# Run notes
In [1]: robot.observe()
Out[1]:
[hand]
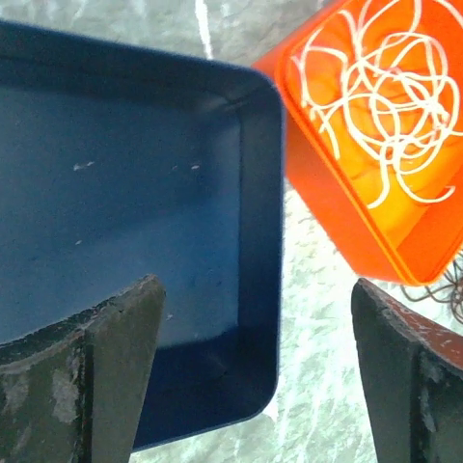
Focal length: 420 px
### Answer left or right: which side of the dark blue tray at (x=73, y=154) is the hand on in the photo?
right

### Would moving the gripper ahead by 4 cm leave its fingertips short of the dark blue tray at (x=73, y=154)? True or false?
true

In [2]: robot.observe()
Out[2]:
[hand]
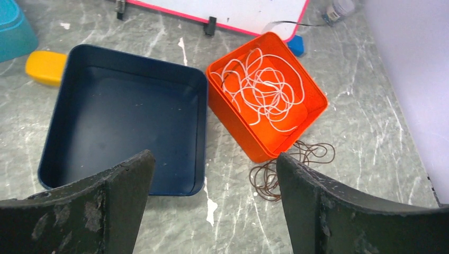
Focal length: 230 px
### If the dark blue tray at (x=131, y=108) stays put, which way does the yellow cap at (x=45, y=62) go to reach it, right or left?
right

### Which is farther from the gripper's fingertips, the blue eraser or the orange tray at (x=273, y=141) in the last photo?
the blue eraser

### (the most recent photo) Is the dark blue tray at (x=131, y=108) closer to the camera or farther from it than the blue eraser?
closer

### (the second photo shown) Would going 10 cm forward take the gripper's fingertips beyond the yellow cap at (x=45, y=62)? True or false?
false

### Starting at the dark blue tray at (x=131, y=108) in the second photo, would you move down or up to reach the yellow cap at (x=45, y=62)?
up

